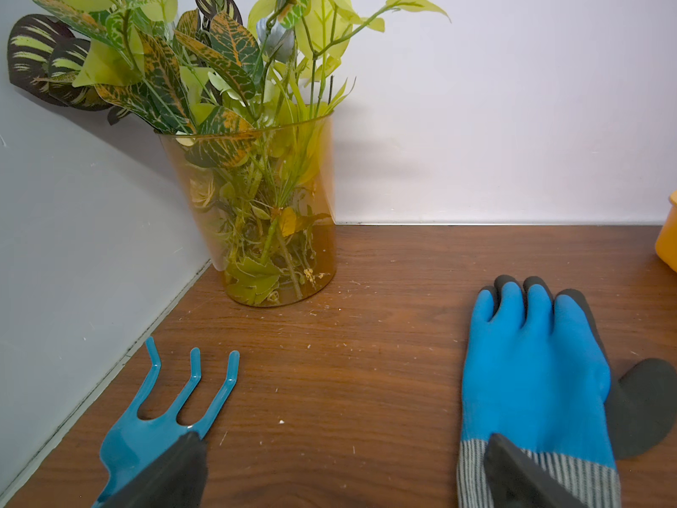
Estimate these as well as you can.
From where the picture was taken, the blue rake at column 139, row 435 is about 201 mm away.
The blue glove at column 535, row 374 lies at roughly 207 mm from the camera.
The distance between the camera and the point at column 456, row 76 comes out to 406 mm.
